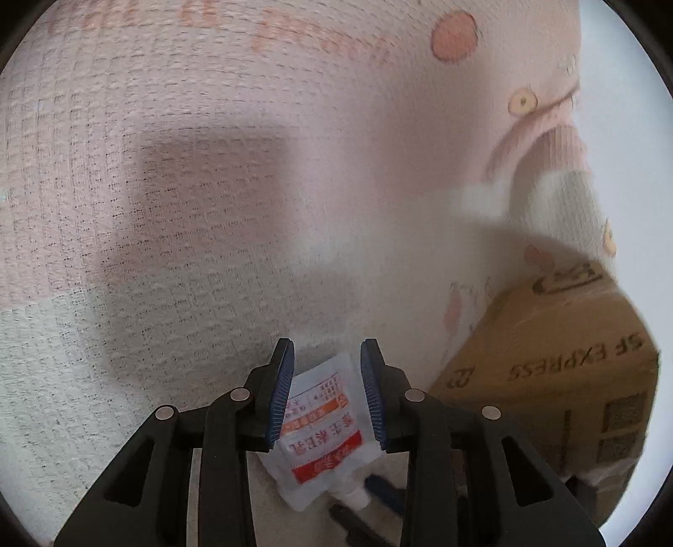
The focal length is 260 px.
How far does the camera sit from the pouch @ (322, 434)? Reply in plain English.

It's about 119 millimetres away.

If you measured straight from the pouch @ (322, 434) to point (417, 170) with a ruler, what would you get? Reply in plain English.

223 millimetres or so.

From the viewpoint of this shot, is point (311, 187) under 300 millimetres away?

yep

